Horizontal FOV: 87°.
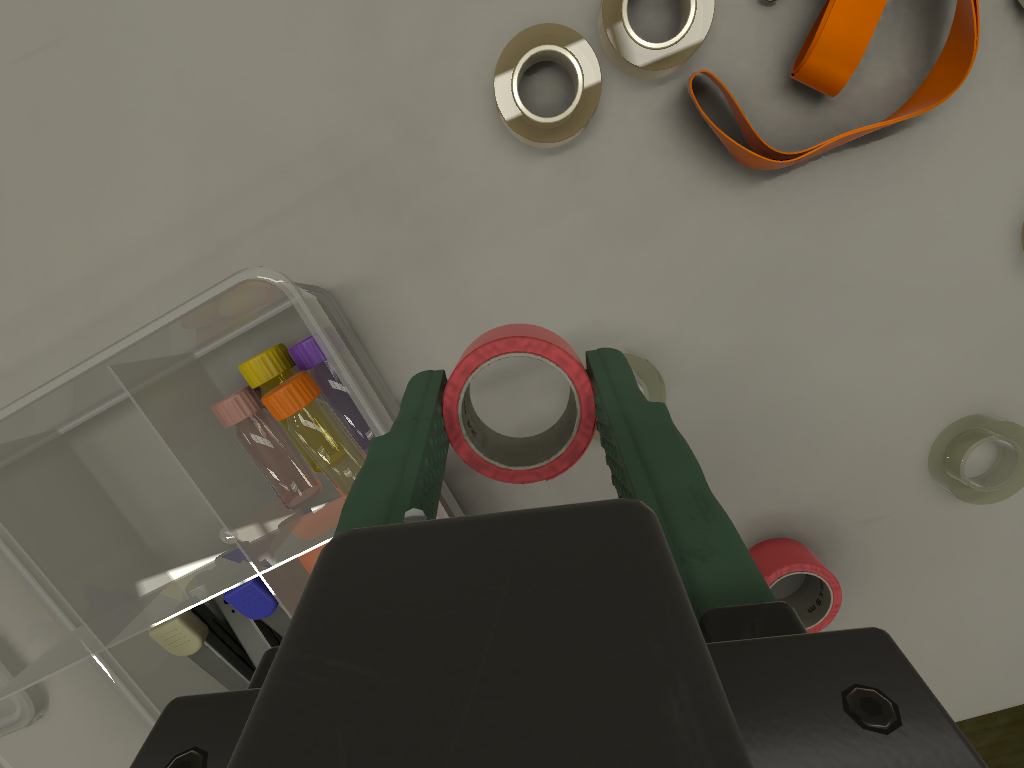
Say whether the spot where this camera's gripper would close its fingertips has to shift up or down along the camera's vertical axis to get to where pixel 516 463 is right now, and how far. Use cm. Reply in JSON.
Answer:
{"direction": "down", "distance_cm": 2.3}

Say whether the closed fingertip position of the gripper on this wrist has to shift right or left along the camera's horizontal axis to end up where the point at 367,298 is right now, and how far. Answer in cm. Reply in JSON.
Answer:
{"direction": "left", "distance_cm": 7.0}

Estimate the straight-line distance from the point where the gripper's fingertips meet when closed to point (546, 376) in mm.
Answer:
95

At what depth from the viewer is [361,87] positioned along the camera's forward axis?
0.232 meters

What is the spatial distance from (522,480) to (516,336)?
4.2 cm

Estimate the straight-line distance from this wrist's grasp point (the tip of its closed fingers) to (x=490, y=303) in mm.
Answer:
94

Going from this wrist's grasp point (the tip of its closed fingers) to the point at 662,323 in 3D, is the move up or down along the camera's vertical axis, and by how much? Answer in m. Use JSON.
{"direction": "up", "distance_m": 0.028}

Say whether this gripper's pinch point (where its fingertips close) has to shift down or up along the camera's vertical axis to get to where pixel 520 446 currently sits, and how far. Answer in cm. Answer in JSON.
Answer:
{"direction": "down", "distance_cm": 2.0}

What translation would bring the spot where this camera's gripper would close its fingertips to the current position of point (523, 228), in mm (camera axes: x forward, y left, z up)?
(77, -3, 70)

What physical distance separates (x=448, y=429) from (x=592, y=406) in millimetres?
41

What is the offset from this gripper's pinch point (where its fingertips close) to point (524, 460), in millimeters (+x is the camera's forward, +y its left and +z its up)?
(-10, -2, -22)

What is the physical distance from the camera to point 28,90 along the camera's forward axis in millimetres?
234

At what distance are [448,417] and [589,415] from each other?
3.9 centimetres

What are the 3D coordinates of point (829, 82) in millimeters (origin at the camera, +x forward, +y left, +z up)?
(216, -126, 120)

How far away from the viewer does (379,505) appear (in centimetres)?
10.6

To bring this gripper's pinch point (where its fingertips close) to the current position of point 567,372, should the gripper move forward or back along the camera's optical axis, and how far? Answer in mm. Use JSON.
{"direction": "back", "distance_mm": 21}

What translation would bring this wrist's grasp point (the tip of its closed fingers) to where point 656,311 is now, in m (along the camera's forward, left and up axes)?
(0.085, -0.066, 0.034)

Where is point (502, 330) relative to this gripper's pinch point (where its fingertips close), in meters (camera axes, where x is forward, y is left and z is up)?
(-0.011, 0.005, 0.016)

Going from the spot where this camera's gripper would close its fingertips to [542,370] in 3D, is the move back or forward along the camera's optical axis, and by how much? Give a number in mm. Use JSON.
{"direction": "forward", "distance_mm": 93}

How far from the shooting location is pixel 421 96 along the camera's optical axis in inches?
9.14
